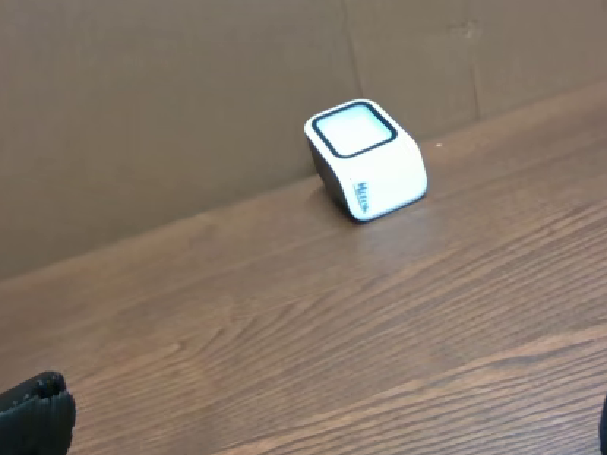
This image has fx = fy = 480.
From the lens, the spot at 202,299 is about 452 millimeters away.
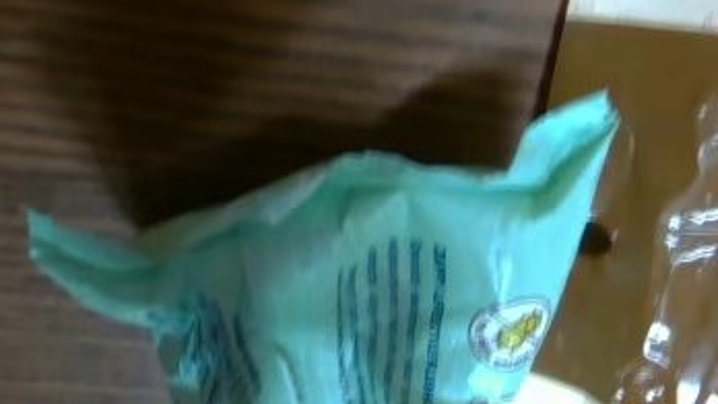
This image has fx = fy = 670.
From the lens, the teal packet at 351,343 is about 97 millimeters away.
